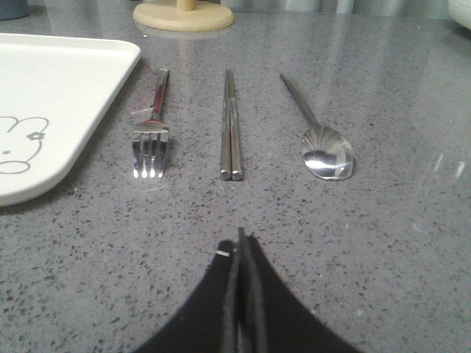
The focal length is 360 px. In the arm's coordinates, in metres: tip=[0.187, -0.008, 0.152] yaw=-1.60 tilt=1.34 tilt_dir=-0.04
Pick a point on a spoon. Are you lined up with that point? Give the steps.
Spoon: at (323, 150)
Spot straight below the gripper: (241, 346)
Error right in the picture ≈ 0.062 m
Error up in the picture ≈ 0.145 m
Picture right, in the arm's axes = (cos(yaw), sin(yaw)) = (cos(-1.60), sin(-1.60)) = (-0.029, -1.000)
Picture up, in the arm's axes = (-sin(yaw), cos(yaw)) = (1.000, -0.029)
Move = error right · picture right + error up · picture up = 0.062 · (-0.029, -1.000) + 0.145 · (1.000, -0.029) = (0.143, -0.066) m
Target = tip + move = (0.187, -0.008) + (0.143, -0.066) = (0.330, -0.074) m
Length of the move = √(0.143² + (-0.066)²) = 0.157 m
Lined up (within 0.02 m)? 0.157 ≥ 0.02, so no
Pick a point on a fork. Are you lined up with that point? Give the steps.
Fork: at (150, 140)
Spot straight below the gripper: (241, 346)
Error right in the picture ≈ -0.059 m
Error up in the picture ≈ 0.136 m
Picture right, in the arm's axes = (cos(yaw), sin(yaw)) = (cos(-1.60), sin(-1.60)) = (-0.029, -1.000)
Picture up, in the arm's axes = (-sin(yaw), cos(yaw)) = (1.000, -0.029)
Move = error right · picture right + error up · picture up = -0.059 · (-0.029, -1.000) + 0.136 · (1.000, -0.029) = (0.138, 0.055) m
Target = tip + move = (0.187, -0.008) + (0.138, 0.055) = (0.325, 0.047) m
Length of the move = √(0.138² + 0.055²) = 0.149 m
Lined up (within 0.02 m)? 0.149 ≥ 0.02, so no
